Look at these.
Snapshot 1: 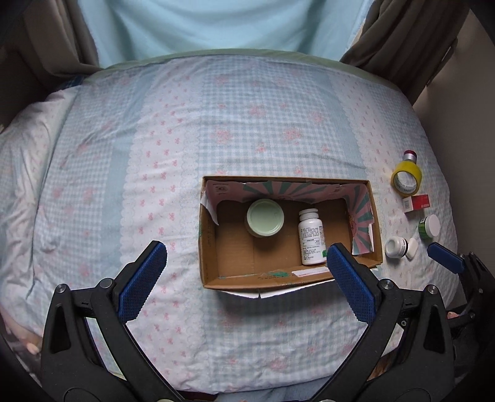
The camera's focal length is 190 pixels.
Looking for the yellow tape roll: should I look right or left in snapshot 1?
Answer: right
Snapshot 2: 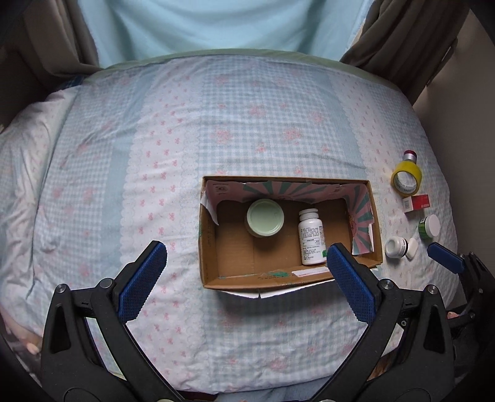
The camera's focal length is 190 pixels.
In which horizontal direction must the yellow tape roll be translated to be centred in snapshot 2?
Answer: left
